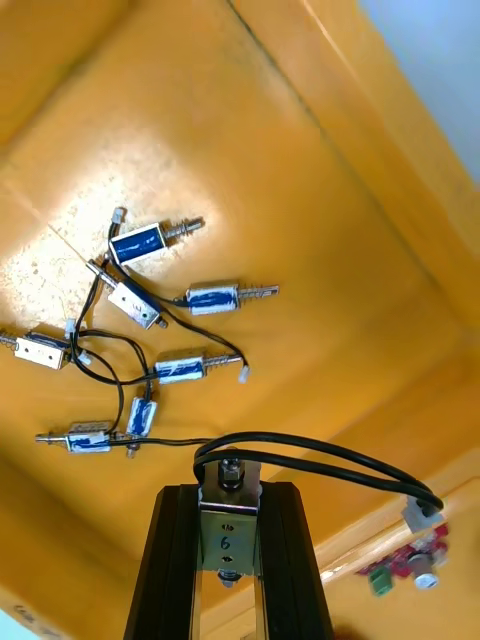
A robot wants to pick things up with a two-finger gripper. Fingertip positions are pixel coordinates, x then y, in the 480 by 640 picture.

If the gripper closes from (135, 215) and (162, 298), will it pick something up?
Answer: No

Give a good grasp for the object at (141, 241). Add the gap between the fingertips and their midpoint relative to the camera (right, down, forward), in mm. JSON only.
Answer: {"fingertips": [[146, 204], [169, 268]], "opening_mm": 38, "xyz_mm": [-42, -42, 226]}

